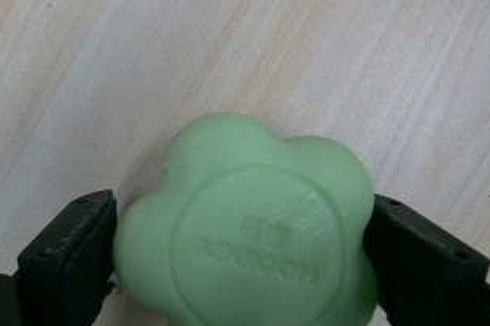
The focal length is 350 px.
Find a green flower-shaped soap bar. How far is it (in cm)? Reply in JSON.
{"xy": [241, 258], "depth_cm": 7.2}
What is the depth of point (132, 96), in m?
0.111
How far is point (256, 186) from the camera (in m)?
0.071
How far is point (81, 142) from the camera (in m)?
0.111
